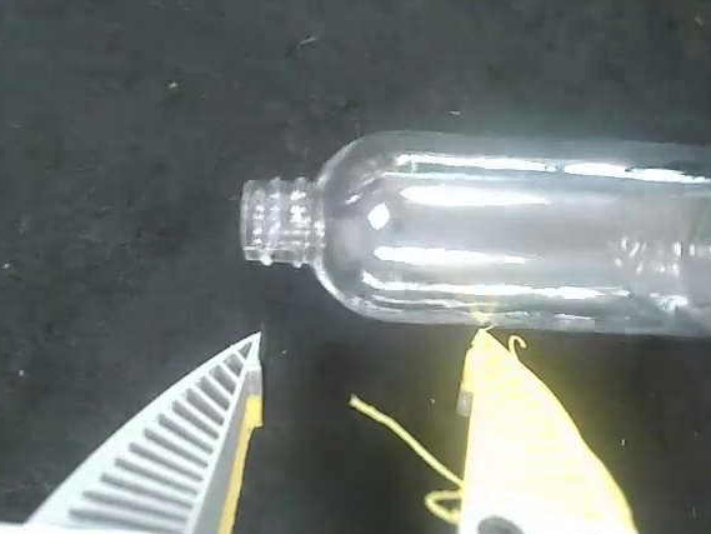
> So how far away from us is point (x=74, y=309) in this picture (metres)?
About 0.151 m.
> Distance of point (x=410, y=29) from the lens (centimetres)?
About 15.7 cm.
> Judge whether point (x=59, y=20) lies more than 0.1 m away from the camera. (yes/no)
Yes.
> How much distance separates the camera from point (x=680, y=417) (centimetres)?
About 15.3 cm.
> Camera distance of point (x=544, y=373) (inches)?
About 6.0 in.
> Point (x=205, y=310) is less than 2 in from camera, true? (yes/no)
No.
